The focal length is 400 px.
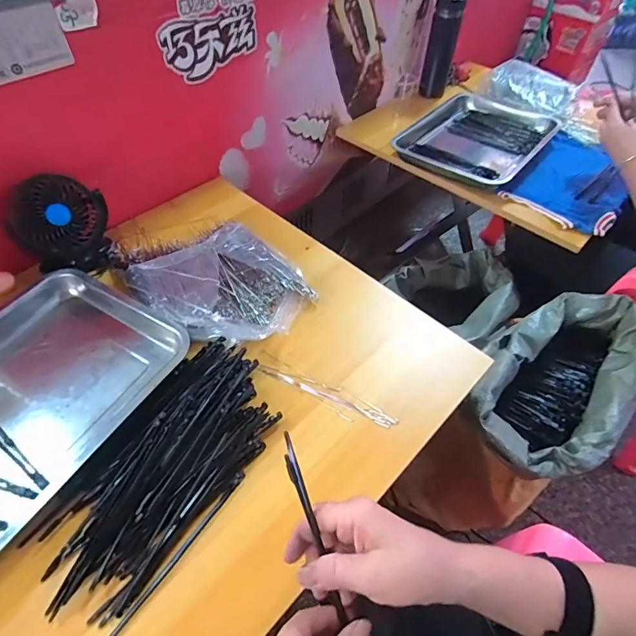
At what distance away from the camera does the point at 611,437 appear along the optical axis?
1.824ft

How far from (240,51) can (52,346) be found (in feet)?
1.810

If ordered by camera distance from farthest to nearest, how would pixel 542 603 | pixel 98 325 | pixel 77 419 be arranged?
pixel 98 325 > pixel 77 419 > pixel 542 603

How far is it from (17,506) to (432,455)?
23.51 inches

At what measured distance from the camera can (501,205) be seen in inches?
31.63

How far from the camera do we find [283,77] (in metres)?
0.773

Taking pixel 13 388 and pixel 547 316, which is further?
pixel 547 316

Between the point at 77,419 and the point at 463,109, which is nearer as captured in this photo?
the point at 77,419

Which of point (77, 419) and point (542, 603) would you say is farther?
point (77, 419)

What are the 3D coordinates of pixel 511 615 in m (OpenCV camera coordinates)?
(0.147, 0.225, 0.306)

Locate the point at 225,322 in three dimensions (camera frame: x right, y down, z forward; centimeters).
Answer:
(-11.9, 0.6, 51.7)

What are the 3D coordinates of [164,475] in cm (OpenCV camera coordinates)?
(-15.5, 15.8, 40.7)

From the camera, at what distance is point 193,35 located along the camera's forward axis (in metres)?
0.607

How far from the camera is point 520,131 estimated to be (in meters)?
0.950

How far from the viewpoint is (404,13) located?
3.025 feet

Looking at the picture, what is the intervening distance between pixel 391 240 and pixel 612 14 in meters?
0.936

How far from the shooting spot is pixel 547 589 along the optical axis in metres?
0.299

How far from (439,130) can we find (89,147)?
2.474ft

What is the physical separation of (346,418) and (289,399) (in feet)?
0.235

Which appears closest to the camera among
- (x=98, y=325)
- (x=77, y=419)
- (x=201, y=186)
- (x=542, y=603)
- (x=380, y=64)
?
(x=542, y=603)

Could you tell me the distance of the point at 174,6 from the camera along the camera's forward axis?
562 mm

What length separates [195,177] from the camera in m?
0.733

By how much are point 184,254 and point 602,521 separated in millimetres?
1053
